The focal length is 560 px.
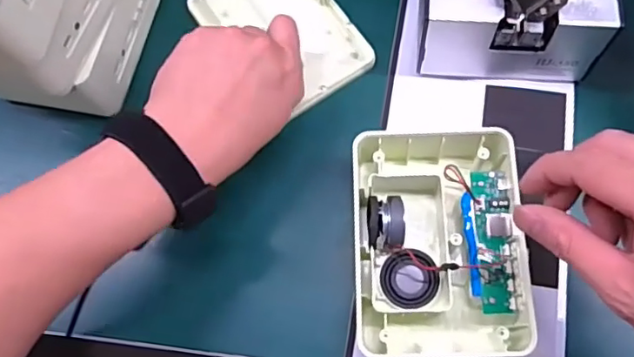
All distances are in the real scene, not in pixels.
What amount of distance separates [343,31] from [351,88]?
4.7cm

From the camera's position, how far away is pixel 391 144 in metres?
0.403

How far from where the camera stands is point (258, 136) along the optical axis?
347 millimetres

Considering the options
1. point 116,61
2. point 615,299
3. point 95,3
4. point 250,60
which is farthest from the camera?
point 116,61

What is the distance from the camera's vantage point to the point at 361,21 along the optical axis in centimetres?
44.1

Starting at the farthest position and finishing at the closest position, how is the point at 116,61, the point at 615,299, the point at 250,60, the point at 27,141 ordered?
the point at 27,141 > the point at 116,61 > the point at 250,60 > the point at 615,299

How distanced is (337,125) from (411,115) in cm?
5.8

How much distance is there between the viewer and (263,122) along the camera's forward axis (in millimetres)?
347

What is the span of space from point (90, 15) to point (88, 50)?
0.077 feet

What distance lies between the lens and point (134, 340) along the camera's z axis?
1.356ft

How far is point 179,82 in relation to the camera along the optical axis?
0.327 meters

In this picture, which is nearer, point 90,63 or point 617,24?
point 617,24

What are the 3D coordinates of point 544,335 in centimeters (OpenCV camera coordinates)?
(15.1, 10.4, 36.5)

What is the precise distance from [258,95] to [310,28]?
0.380 feet

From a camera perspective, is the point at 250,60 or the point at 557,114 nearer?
the point at 250,60

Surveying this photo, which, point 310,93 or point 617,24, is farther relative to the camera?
point 310,93

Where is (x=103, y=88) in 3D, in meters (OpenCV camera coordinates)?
(-0.156, -0.066, 0.416)

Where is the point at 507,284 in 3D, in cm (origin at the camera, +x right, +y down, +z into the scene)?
(12.1, 6.7, 34.8)

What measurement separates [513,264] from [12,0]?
1.065 ft

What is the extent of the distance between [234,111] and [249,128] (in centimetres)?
1.5

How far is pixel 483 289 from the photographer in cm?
35.1

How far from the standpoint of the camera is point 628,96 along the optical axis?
409 mm

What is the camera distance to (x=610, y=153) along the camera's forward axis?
0.247m
